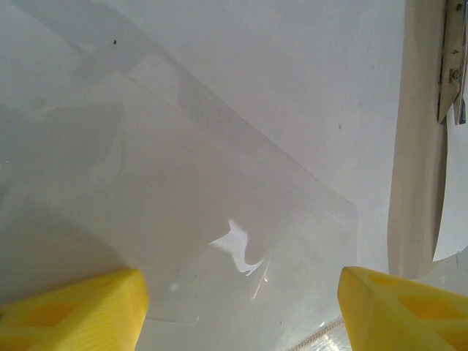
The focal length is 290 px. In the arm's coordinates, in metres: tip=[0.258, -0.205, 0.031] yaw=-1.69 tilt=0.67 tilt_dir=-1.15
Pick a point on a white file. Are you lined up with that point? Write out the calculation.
White file: pixel (219, 183)
Where the gripper would land, going straight down: (215, 265)
Gap right in the image ≈ 0.001 m
Gap up in the image ≈ 0.030 m
Image right, in the arm's axes = (cos(yaw), sin(yaw)) = (cos(-1.69), sin(-1.69)) = (-0.119, -0.993)
Image up, in the arm's axes = (-sin(yaw), cos(yaw)) = (0.993, -0.119)
Move = gap right · image right + gap up · image up = 0.001 · (-0.119, -0.993) + 0.030 · (0.993, -0.119) = (0.030, -0.005) m
New position = tip + move = (0.258, -0.205) + (0.030, -0.005) = (0.288, -0.210) m
Distance to move = √(0.030² + (-0.005)²) = 0.030 m
Lined up (within 0.02 m)? 0.030 ≥ 0.02, so no
